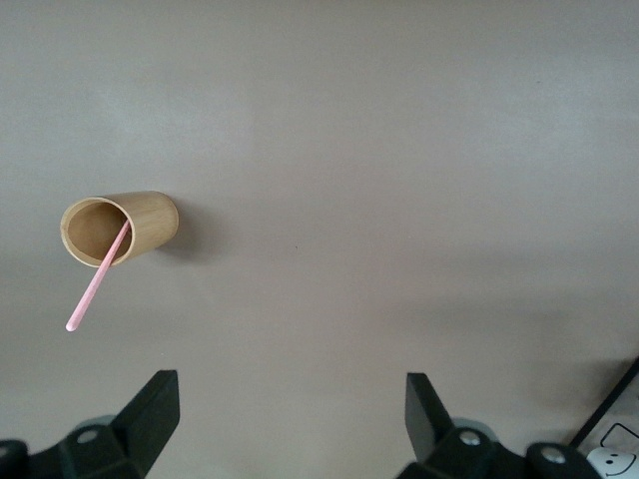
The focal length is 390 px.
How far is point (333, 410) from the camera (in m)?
0.59
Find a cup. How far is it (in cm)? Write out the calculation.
Position in the image: (92, 222)
Endpoints: (62, 235), (178, 222)
Size in pixels = √((178 - 62)² + (235 - 222)²) = 117 px
Real size ≈ 13.9 cm
Depth = focal length · real size / size in pixels = 390 · 13.9 / 117 = 46.3 cm
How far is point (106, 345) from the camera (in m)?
0.58
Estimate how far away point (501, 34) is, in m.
0.48
